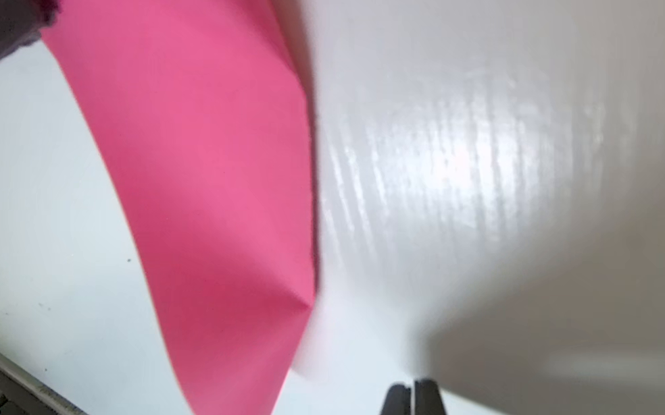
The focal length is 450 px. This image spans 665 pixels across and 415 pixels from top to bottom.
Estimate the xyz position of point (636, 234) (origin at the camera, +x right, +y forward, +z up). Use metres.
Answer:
(0.043, 0.059, -0.004)

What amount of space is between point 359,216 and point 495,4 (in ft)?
0.15

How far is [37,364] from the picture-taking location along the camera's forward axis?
14.60 inches

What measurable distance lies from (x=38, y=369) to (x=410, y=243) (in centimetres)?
38.0

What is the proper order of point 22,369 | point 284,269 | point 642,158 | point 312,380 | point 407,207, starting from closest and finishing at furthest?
point 642,158
point 407,207
point 284,269
point 312,380
point 22,369

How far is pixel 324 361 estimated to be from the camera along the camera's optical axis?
125mm

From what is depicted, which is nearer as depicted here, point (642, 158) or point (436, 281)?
point (642, 158)

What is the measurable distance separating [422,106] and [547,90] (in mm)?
19

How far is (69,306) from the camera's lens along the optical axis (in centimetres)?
24.7

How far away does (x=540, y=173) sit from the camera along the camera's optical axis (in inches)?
2.45

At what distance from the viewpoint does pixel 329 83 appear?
0.244 ft

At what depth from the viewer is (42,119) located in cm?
15.3

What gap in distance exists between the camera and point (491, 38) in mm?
55

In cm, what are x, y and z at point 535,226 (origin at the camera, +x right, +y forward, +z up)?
(3.2, 6.7, -0.3)

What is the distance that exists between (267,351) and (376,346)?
3.5cm

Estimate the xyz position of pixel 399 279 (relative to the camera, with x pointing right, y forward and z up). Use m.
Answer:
(0.014, 0.092, -0.013)

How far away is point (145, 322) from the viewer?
0.633ft

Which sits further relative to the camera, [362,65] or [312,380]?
[312,380]

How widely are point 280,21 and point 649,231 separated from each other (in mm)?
62

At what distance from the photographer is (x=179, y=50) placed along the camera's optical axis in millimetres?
86

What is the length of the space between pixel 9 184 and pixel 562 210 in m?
0.21

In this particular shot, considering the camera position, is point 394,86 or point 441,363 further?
point 441,363

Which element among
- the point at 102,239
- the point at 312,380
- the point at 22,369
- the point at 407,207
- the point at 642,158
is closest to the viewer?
the point at 642,158
